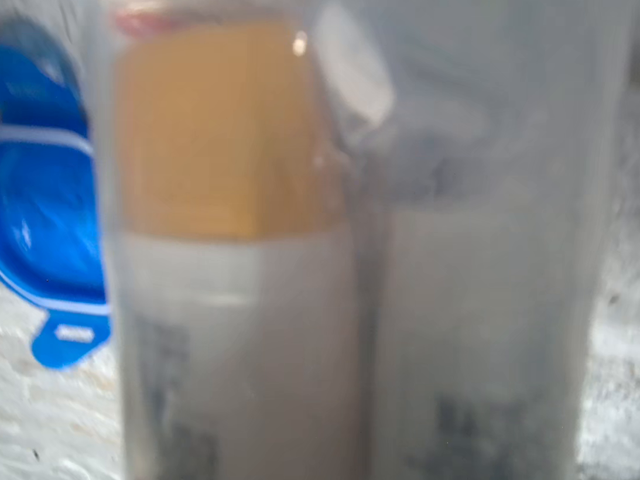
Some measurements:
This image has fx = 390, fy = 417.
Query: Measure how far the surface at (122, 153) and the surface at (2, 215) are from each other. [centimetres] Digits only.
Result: 6.8
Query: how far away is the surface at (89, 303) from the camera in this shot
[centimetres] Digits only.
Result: 18.7
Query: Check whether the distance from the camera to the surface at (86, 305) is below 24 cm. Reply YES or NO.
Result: YES
